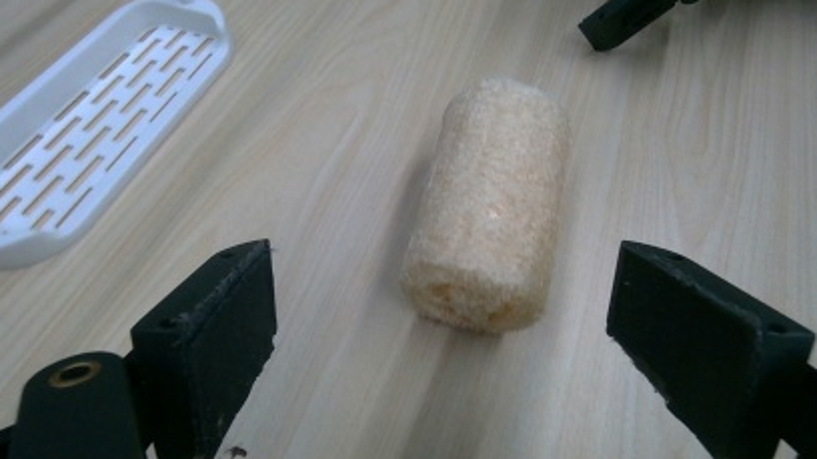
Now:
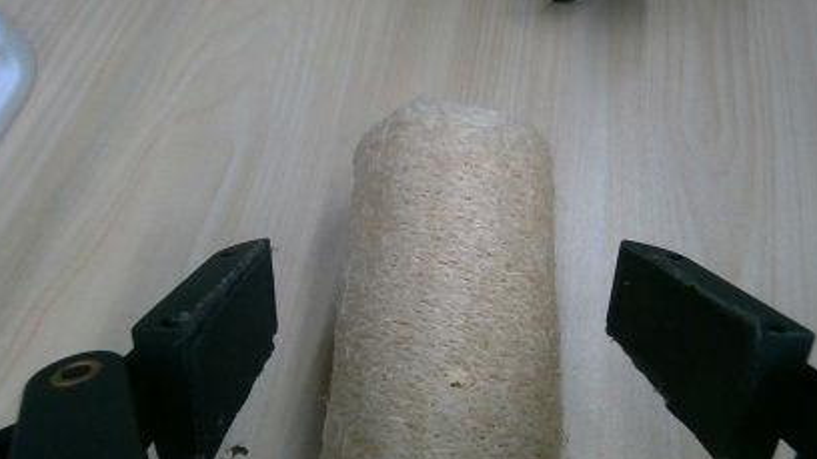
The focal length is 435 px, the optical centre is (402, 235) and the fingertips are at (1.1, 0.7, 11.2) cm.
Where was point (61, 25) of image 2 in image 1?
[252, 26]
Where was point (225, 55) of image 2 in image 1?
[357, 56]
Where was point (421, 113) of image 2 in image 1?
[491, 84]
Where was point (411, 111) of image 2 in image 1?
[486, 82]
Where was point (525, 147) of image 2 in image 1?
[552, 112]
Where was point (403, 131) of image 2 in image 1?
[479, 92]
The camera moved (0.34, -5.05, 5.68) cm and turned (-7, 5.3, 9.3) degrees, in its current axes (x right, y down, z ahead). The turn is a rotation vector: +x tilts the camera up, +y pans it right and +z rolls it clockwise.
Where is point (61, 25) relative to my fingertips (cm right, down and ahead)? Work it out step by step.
In image 1: (252, 26)
Lens distortion: small
With the camera's turn undone = (252, 26) rotated by (7, -5.3, -9.3) degrees = (153, -20)
Disparity in x = 153 - 61 = 92 px
Pixels from centre = 153 - 402 = -249 px
Depth = (focal length * move right - pixels from centre * move ahead) / disparity = (435 * 0.34 - (-249) * 5.68) / 92 = (147.9 - (-1414.32)) / 92 = 1562.22 / 92 = 17.0 cm
Right of the camera: about -13.5 cm
Down from the camera: about -8.3 cm
From the fingertips = (right, down, depth) - fingertips = (-13.5, -8.3, 17.0) - (1.1, 0.7, 11.2) = (-14.6, -9.0, 5.8) cm
Between the fingers? no
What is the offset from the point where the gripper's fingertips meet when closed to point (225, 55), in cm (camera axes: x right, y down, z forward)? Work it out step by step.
In image 1: (357, 56)
Lens distortion: small
With the camera's turn undone = (357, 56) rotated by (7, -5.3, -9.3) degrees = (277, 1)
Disparity in y = 1 - 55 = -54 px
Pixels from centre = 1 - 235 = -234 px
Depth = (focal length * move down - pixels from centre * move ahead) / disparity = (435 * (-5.05) - (-234) * 5.68) / (-54) = (-2196.75 - (-1329.12)) / (-54) = -867.63 / (-54) = 16.1 cm
Right of the camera = (x - centre x) * depth / focal length = (225 - 402) * 16.1 / 435 = -6.6 cm
Down from the camera = (y - centre y) * depth / focal length = (55 - 235) * 16.1 / 435 = -6.7 cm
From the fingertips = (right, down, depth) - fingertips = (-6.6, -6.7, 16.1) - (1.1, 0.7, 11.2) = (-7.7, -7.4, 4.9) cm
Between the fingers? no
